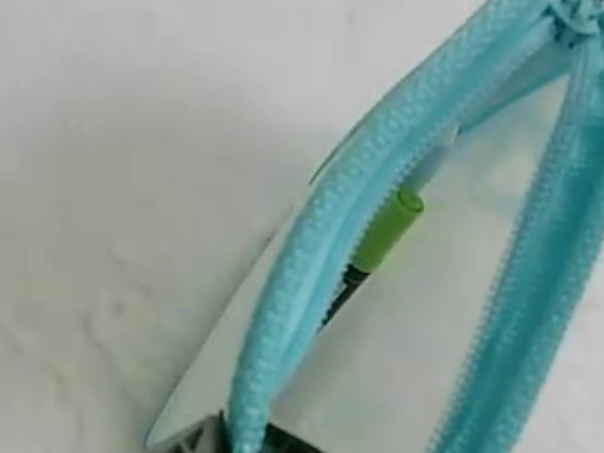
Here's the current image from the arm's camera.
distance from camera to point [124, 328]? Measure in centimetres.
31.6 centimetres or so.
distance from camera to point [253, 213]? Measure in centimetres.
32.8 centimetres or so.
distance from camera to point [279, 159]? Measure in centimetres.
33.4 centimetres or so.
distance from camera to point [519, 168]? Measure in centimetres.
32.7 centimetres or so.
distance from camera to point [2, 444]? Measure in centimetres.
30.5 centimetres or so.
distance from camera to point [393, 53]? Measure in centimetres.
34.6 centimetres or so.
